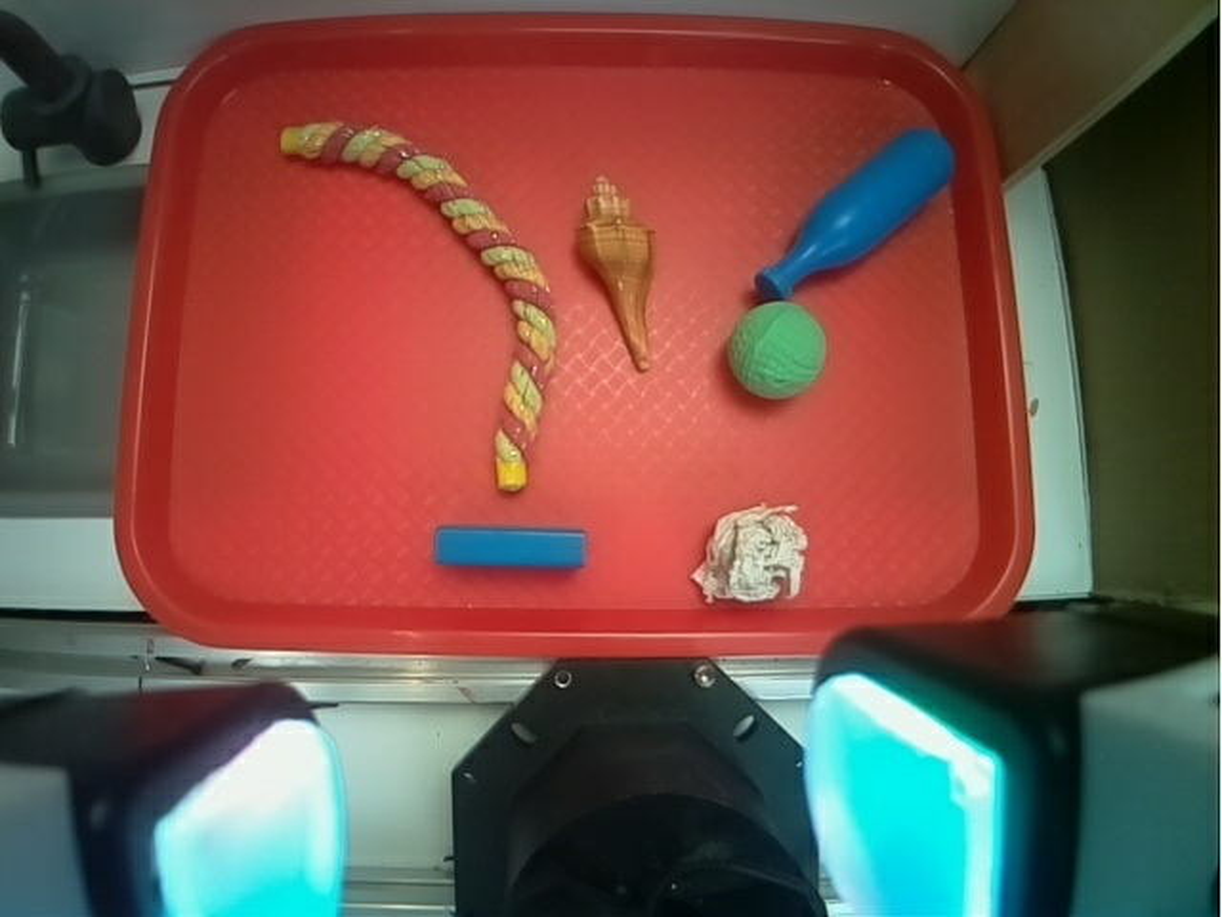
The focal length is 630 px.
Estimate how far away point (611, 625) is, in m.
0.276
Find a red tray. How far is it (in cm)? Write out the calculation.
Location: (212, 575)
Opposite edges: (130, 336), (1016, 336)
Apparent span = 1016 - 130 = 886 px
True span ≈ 41.6 cm
Depth = focal length · true span / apparent span = 630 · 41.6 / 886 = 29.6 cm
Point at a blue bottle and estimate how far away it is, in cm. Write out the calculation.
Location: (860, 213)
Opposite edges: (832, 189), (878, 245)
Apparent span = √((878 - 832)² + (245 - 189)²) = 72 px
True span ≈ 3.3 cm
Depth = focal length · true span / apparent span = 630 · 3.3 / 72 = 28.9 cm
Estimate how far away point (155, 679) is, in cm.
28.6
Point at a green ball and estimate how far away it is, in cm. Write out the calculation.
Location: (778, 348)
Opposite edges: (777, 302), (777, 400)
Apparent span = 400 - 302 = 98 px
True span ≈ 4.1 cm
Depth = focal length · true span / apparent span = 630 · 4.1 / 98 = 26.4 cm
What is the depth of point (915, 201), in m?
0.285
